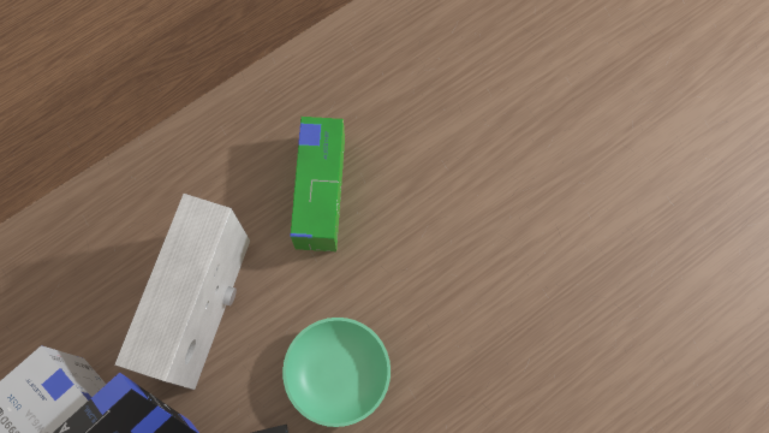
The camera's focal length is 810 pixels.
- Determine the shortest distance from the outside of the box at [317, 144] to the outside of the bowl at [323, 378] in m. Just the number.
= 0.070
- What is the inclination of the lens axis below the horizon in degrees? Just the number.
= 74
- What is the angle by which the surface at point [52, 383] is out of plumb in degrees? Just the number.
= 90
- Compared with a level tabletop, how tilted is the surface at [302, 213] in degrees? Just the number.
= 0
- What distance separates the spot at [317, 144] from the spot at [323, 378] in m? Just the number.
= 0.225
